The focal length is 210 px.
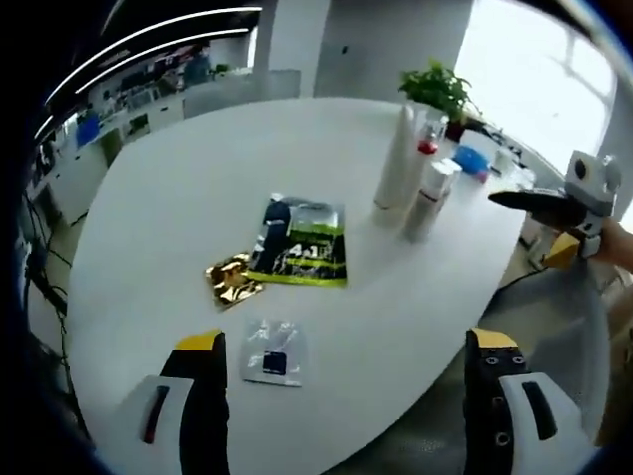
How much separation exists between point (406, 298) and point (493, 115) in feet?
7.53

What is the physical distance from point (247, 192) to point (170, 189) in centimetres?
18.5

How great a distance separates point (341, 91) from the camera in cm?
218.7

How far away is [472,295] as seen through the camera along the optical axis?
230 millimetres

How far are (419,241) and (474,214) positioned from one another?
207 mm

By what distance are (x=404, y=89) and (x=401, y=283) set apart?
96.4cm

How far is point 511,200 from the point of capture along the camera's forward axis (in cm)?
18.4

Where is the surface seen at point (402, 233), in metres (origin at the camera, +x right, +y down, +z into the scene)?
(0.130, -0.007, 0.304)

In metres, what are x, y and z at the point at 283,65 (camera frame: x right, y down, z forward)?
(-0.399, -1.770, 1.636)

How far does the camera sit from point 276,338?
192mm

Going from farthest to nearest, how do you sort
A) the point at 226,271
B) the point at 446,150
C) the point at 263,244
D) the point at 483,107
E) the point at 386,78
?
1. the point at 386,78
2. the point at 483,107
3. the point at 446,150
4. the point at 263,244
5. the point at 226,271

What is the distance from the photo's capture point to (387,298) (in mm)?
229

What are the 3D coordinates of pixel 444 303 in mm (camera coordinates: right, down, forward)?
(160, 84, 223)

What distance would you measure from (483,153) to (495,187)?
12.3 centimetres

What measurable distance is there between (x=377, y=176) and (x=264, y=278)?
0.31m

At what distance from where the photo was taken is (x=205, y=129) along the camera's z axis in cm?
60.4

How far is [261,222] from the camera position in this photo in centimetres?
30.0

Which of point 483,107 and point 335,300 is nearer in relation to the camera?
point 335,300

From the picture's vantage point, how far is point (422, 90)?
0.68 metres

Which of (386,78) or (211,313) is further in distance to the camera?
(386,78)

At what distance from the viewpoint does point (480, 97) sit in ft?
4.17

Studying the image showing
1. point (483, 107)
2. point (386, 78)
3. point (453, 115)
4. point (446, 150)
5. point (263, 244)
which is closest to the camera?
point (263, 244)

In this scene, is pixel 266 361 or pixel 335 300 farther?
pixel 335 300
